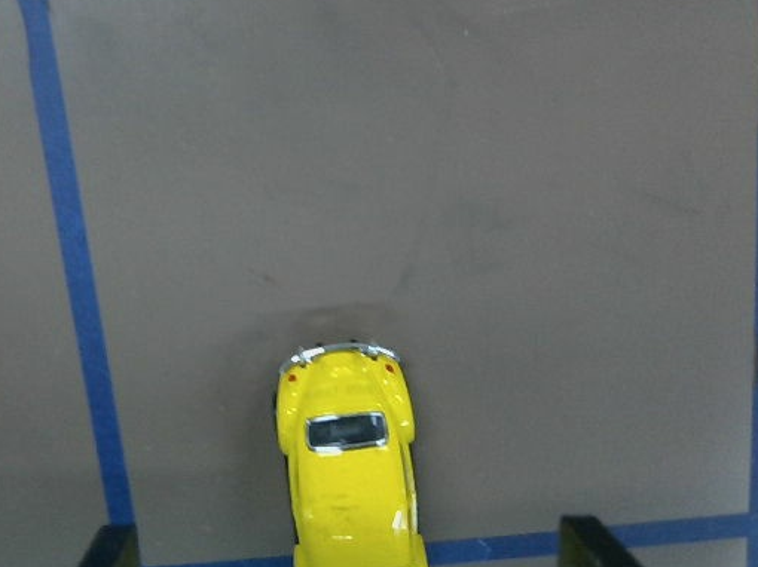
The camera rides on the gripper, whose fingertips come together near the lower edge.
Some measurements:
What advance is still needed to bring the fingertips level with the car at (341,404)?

6.6 cm from the fingertips.

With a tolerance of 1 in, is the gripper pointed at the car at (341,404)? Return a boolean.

True

